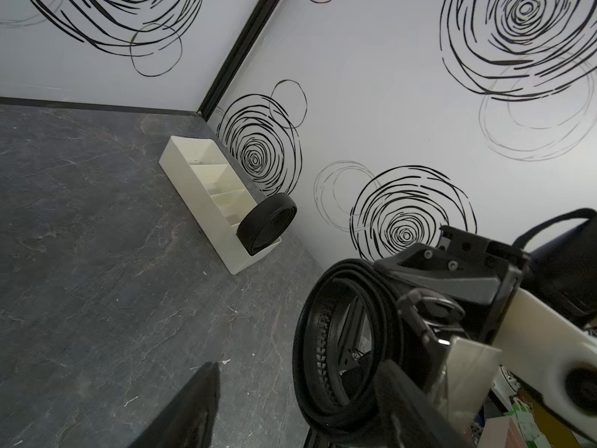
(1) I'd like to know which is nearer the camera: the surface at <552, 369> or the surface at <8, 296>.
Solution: The surface at <552, 369>
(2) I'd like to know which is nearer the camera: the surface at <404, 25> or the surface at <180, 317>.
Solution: The surface at <180, 317>
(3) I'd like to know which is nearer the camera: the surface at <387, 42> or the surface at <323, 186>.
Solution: The surface at <387, 42>
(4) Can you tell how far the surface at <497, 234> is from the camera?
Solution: 24.2 in
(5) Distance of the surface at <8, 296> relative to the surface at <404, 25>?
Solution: 31.7 in
